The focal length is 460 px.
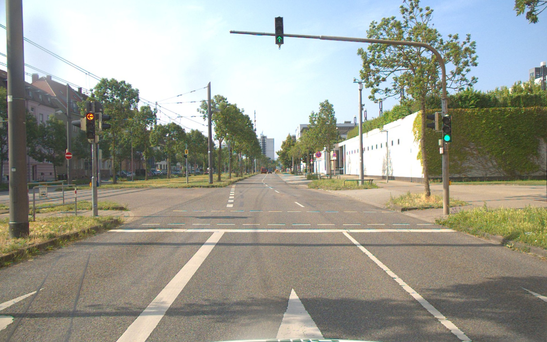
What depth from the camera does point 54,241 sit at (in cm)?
896

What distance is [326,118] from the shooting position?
164 feet

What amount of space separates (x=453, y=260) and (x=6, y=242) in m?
8.36

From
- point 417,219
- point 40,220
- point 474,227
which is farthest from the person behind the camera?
point 417,219

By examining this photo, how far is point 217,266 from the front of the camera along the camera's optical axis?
7.32 m

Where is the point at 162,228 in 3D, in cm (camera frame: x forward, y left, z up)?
(1205, 302, -150)

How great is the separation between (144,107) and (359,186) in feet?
125

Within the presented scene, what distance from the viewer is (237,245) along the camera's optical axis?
30.8 feet

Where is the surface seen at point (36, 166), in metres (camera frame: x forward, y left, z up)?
(72.88, 38.34, 0.28)

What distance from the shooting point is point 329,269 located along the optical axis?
7.23 metres

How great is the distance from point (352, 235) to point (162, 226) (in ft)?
16.8

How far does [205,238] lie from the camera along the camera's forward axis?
10111 millimetres

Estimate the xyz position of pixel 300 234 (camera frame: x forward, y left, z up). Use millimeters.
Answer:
(10958, -544, -1505)

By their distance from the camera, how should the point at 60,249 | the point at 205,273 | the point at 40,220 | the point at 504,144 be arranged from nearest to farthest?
1. the point at 205,273
2. the point at 60,249
3. the point at 40,220
4. the point at 504,144

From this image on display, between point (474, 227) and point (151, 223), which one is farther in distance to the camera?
point (151, 223)

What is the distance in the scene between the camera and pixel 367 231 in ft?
37.6

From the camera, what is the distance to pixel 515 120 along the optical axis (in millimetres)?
38213

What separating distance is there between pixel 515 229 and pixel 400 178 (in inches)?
1443

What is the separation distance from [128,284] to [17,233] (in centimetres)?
447

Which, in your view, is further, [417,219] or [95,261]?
[417,219]

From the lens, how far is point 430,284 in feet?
20.4

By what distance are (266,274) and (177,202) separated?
606 inches

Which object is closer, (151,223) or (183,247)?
(183,247)
